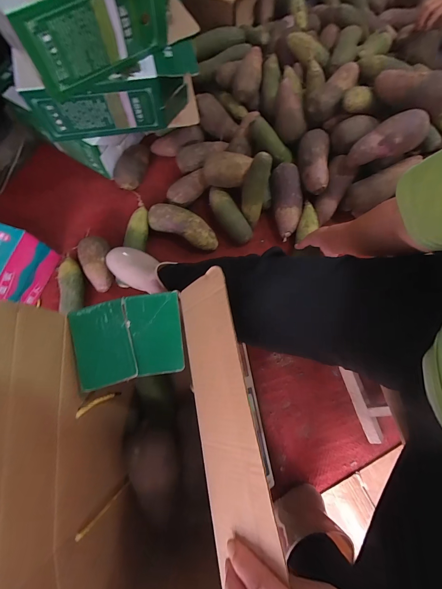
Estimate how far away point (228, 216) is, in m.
0.69
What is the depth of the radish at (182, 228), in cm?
70.1
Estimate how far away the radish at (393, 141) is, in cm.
60.9
